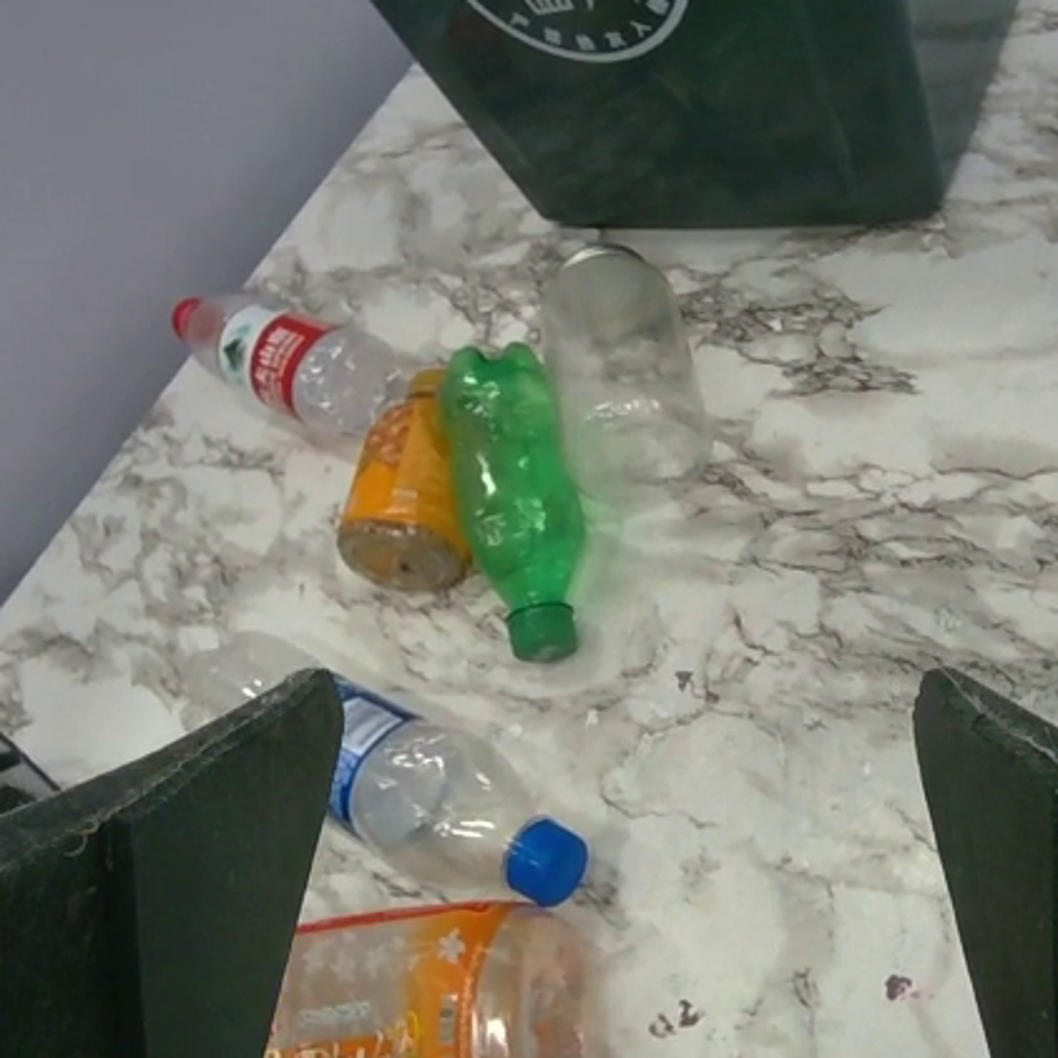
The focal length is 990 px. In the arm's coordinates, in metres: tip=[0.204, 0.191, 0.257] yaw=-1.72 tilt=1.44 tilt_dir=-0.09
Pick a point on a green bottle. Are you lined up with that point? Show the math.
Green bottle: pixel (521, 516)
Where the gripper would land if lowered straight down: (928, 968)
Offset right in the image ≈ -0.146 m
Offset up in the image ≈ 0.197 m
Image right, in the arm's axes = (cos(yaw), sin(yaw)) = (cos(-1.72), sin(-1.72)) = (-0.149, -0.989)
Image up, in the arm's axes = (-sin(yaw), cos(yaw)) = (0.989, -0.149)
Move = offset right × image right + offset up × image up = -0.146 × (-0.149, -0.989) + 0.197 × (0.989, -0.149) = (0.217, 0.115) m
Goal = tip + move = (0.204, 0.191) + (0.217, 0.115) = (0.421, 0.306) m
Length of the move = √(0.217² + 0.115²) = 0.246 m
Lined up (within 0.02 m)? 0.246 ≥ 0.02, so no
